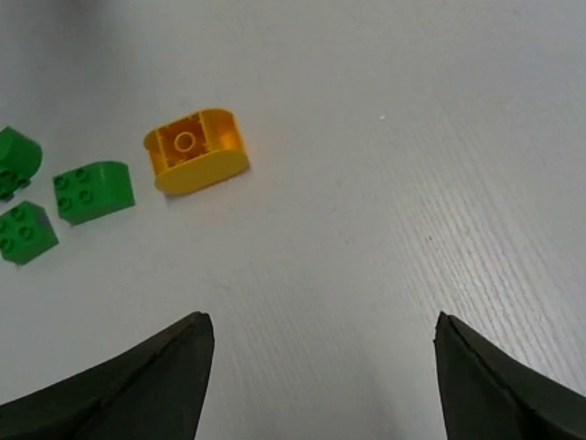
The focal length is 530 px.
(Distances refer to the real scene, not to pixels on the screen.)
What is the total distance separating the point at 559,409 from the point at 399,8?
0.357m

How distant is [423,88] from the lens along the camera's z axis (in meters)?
0.363

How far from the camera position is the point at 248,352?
34.3cm

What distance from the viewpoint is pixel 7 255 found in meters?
0.384

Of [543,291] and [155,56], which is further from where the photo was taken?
[155,56]

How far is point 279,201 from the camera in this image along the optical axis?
36.6cm

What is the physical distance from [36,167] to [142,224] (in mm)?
99

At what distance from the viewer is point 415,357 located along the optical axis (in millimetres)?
316

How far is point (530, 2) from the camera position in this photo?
0.362m

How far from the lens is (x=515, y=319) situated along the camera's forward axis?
0.308 metres

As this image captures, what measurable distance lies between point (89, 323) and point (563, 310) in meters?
0.312

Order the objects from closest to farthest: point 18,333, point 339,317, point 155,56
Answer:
1. point 339,317
2. point 18,333
3. point 155,56

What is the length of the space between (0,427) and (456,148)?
1.047 ft

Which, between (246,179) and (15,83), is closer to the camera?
(246,179)

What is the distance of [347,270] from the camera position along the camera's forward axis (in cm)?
34.2

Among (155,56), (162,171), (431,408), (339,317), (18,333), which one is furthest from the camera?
(155,56)

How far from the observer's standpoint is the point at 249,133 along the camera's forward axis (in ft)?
1.266

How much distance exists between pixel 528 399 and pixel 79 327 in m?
0.351

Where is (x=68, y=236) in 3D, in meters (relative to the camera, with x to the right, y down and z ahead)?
(-0.160, 0.013, 0.399)

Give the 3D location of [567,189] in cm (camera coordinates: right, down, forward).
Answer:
(17.2, -2.0, 32.2)

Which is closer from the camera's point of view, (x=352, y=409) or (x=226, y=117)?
(x=352, y=409)

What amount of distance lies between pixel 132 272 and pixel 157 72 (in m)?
0.151

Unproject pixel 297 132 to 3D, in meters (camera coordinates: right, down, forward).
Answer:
(0.004, -0.060, 0.377)
